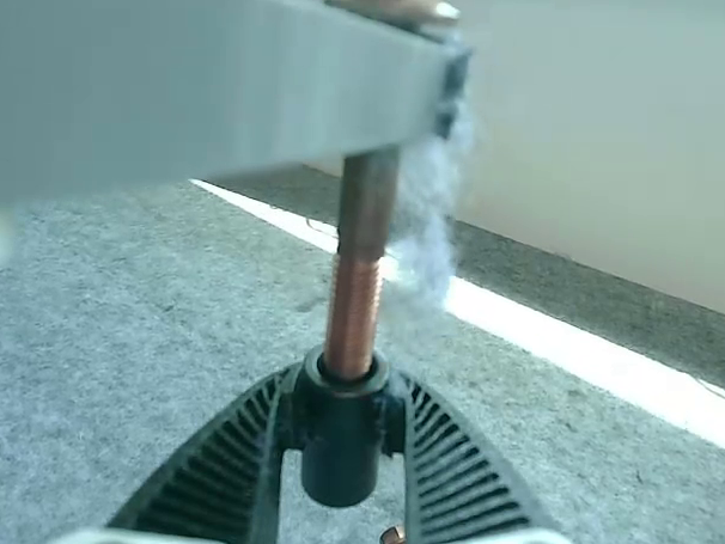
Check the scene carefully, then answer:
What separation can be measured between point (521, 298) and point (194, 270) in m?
0.260

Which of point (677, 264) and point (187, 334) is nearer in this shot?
point (187, 334)

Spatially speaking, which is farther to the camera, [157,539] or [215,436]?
[215,436]

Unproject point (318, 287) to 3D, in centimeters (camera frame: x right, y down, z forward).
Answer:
(-3.4, 1.2, 42.0)

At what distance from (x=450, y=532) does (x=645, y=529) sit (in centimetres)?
22.4

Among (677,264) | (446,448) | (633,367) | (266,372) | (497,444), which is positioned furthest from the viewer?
(677,264)

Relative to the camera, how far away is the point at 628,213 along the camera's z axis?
0.444 metres

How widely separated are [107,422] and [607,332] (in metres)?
0.330

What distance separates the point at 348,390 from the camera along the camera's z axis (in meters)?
0.106

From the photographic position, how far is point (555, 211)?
485 mm

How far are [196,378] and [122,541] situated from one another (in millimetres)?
263

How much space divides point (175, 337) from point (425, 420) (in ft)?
0.943

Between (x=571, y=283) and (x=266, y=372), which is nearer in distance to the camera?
(x=266, y=372)

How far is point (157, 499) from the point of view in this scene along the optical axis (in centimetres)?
8.0

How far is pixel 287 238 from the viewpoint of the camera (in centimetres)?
49.3

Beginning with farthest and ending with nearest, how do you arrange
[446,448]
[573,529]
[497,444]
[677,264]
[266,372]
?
[677,264]
[266,372]
[497,444]
[573,529]
[446,448]

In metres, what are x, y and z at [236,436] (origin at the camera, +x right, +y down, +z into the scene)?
(-0.022, 0.029, 0.096)

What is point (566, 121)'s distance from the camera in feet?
1.480

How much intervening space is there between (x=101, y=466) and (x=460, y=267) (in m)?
0.307

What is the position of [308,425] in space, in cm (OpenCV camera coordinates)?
(-1.1, 3.2, 11.2)

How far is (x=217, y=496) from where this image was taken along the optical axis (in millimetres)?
83

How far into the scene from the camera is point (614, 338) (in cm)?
38.3

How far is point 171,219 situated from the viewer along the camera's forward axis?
1.684 feet
